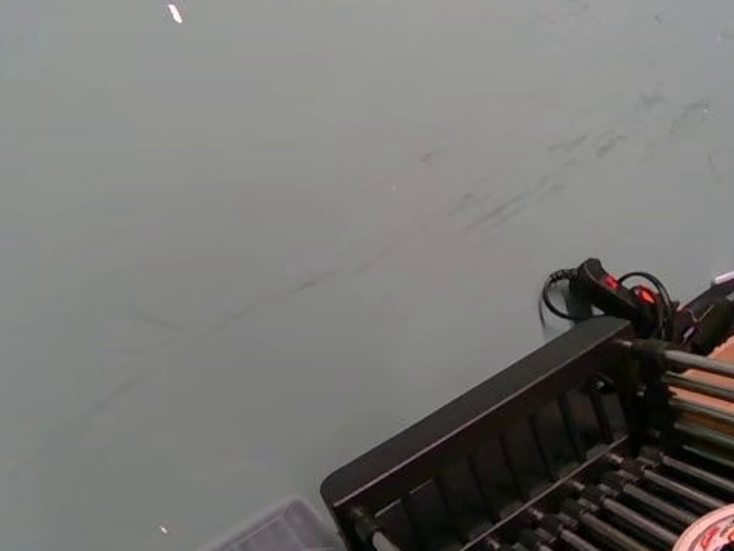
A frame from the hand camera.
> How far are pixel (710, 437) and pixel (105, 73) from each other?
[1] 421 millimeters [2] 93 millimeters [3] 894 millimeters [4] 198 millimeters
1
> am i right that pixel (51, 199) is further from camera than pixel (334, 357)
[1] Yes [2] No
2
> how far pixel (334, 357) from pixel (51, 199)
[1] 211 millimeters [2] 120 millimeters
1
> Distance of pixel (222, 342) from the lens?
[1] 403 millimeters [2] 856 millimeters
1
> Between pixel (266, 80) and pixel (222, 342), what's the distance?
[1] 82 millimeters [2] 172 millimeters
2
